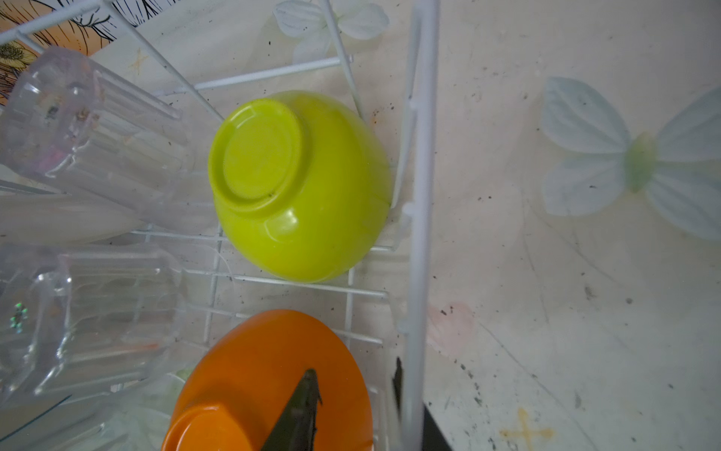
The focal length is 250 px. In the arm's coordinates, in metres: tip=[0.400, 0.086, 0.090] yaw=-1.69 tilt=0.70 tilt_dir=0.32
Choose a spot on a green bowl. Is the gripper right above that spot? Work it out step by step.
Green bowl: at (312, 195)
Going straight down, the gripper lands at: (391, 337)
Offset right in the picture ≈ -0.016 m
Offset up in the picture ≈ 0.070 m
Picture right, in the arm's axes = (cos(yaw), sin(yaw)) = (cos(-1.69), sin(-1.69)) = (-0.119, -0.993)
Picture up, in the arm's axes = (-sin(yaw), cos(yaw)) = (0.993, -0.119)
Move = offset right × picture right + offset up × picture up = -0.016 × (-0.119, -0.993) + 0.070 × (0.993, -0.119) = (0.071, 0.008) m
Goal = tip + move = (0.400, 0.086) + (0.071, 0.008) = (0.471, 0.094) m
Length of the move = √(0.071² + 0.008²) = 0.071 m
Lined up (within 0.02 m)? 0.071 ≥ 0.02, so no
